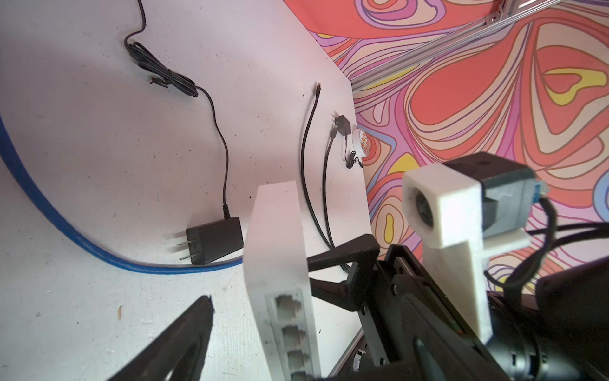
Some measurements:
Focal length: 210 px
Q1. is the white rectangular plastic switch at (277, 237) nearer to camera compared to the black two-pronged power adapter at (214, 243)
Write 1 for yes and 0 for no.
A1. 1

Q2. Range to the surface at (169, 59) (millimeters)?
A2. ~231 mm

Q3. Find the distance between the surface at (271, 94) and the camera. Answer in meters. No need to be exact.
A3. ~0.37 m

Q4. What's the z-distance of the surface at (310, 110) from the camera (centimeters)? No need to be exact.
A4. ~48 cm

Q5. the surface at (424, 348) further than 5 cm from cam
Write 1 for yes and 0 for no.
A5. 1

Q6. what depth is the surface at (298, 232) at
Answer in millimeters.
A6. ~87 mm

